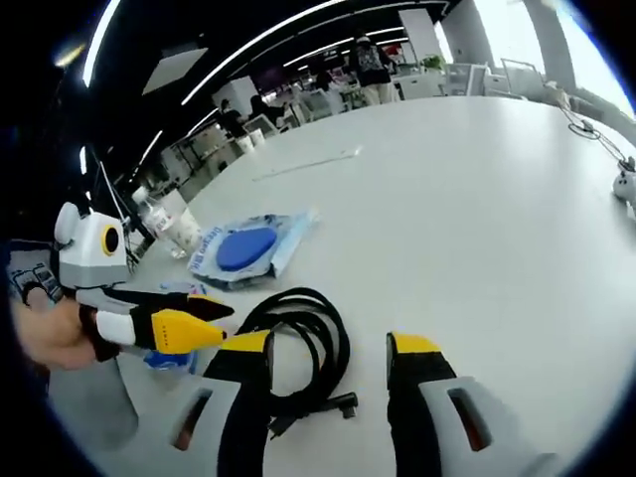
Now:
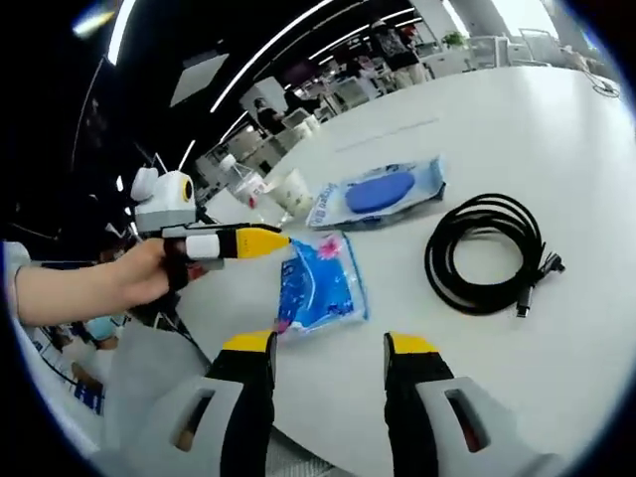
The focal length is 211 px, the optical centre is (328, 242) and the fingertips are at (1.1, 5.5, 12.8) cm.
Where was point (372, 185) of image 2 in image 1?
[241, 238]
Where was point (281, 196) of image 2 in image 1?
[173, 235]
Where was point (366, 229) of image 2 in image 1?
[220, 288]
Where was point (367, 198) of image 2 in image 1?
[230, 254]
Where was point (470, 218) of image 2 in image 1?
[277, 313]
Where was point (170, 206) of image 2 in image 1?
[86, 261]
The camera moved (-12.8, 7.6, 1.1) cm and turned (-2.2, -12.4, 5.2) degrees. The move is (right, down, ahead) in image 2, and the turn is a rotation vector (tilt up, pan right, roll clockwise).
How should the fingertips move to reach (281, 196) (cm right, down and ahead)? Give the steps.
In image 1: (173, 235)
Lens distortion: too large to triangulate
Depth ≈ 34.3 cm
Right of the camera ≈ -7.9 cm
Down from the camera ≈ -7.7 cm
From the fingertips = (right, down, depth) - fingertips = (-7.9, -7.7, 34.3) - (1.1, 5.5, 12.8) = (-9.0, -13.2, 21.5) cm
Between the fingers? no
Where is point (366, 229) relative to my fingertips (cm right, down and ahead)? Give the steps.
In image 1: (220, 288)
Lens distortion: too large to triangulate
Depth ≈ 26.3 cm
Right of the camera = (x - centre x) × depth / focal length = (366 - 328) × 26.3 / 211 = 4.7 cm
Down from the camera = (y - centre y) × depth / focal length = (229 - 242) × 26.3 / 211 = -1.6 cm
From the fingertips = (right, down, depth) - fingertips = (4.7, -1.6, 26.3) - (1.1, 5.5, 12.8) = (3.6, -7.1, 13.5) cm
Between the fingers? no
